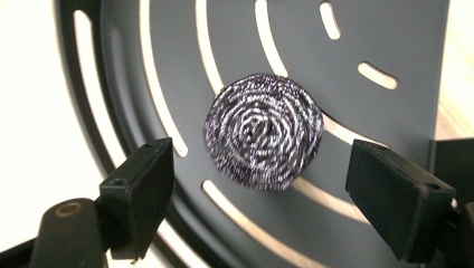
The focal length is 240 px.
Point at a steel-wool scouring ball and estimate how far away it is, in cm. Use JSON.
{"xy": [263, 131], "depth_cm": 12.0}
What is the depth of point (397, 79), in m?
0.15
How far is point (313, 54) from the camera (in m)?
0.15
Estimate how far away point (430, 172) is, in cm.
13.9
